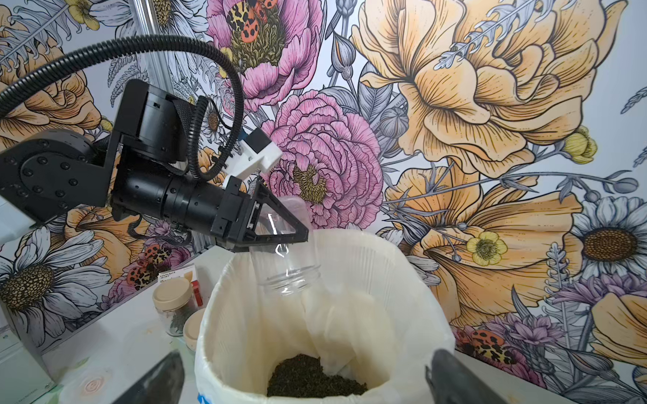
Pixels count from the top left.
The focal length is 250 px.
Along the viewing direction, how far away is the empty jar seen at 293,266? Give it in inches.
11.7 in
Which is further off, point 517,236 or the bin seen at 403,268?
Point 517,236
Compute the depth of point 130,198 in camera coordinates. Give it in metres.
0.237 m
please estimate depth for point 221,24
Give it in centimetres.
57.0 cm
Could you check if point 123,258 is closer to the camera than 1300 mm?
Yes
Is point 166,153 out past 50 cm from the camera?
No
